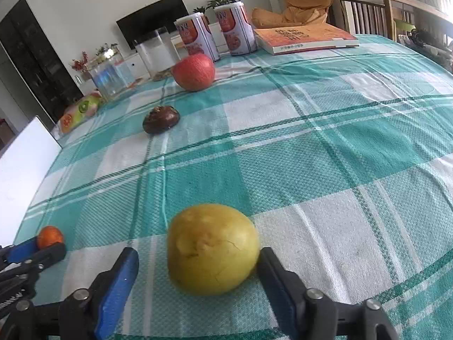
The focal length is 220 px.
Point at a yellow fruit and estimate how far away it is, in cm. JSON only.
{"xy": [213, 244], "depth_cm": 9.2}
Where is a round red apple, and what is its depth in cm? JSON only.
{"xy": [193, 74], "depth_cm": 28.6}
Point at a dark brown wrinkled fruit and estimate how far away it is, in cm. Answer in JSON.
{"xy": [162, 118], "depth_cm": 24.9}
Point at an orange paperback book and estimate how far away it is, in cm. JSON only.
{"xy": [280, 40], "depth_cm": 32.0}
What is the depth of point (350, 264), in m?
0.10
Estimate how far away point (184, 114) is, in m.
0.28
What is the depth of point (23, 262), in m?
0.14
